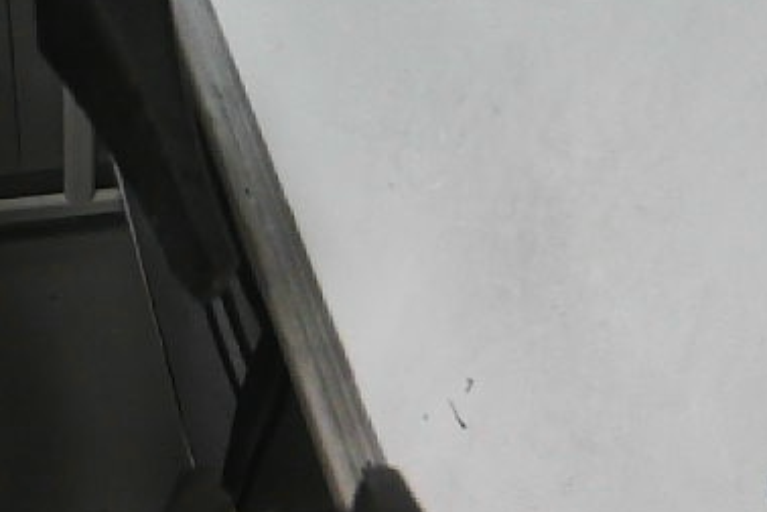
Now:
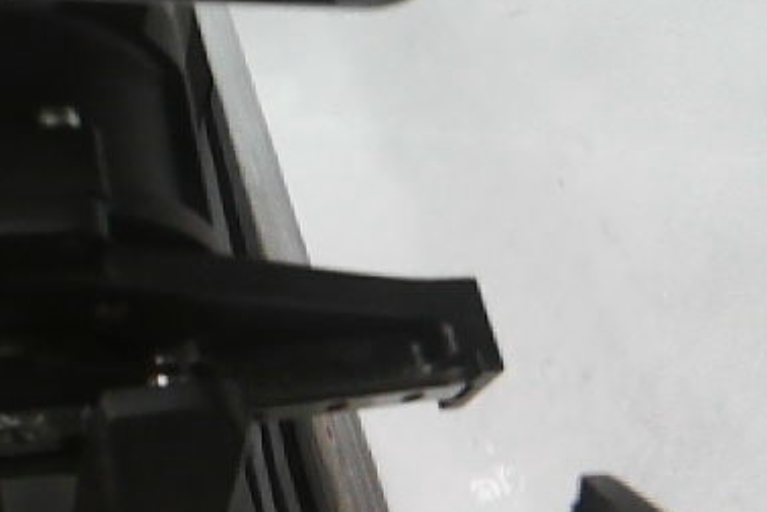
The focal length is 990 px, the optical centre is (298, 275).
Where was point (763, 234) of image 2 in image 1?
out of view
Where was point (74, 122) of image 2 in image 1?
moved
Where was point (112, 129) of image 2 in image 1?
moved
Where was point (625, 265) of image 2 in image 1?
out of view
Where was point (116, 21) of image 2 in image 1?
out of view
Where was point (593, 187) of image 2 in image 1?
out of view
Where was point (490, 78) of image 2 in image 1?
out of view
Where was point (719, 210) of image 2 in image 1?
out of view
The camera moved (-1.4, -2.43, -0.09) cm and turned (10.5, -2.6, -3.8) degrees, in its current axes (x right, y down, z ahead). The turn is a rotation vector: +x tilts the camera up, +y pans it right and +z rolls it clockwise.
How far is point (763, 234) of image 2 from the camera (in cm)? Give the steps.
Same point in image 1: out of view, so can't triangulate
Depth ≈ 34.0 cm
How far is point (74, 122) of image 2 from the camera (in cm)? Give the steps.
Same point in image 1: it moved, so can't triangulate
Depth ≈ 13.5 cm
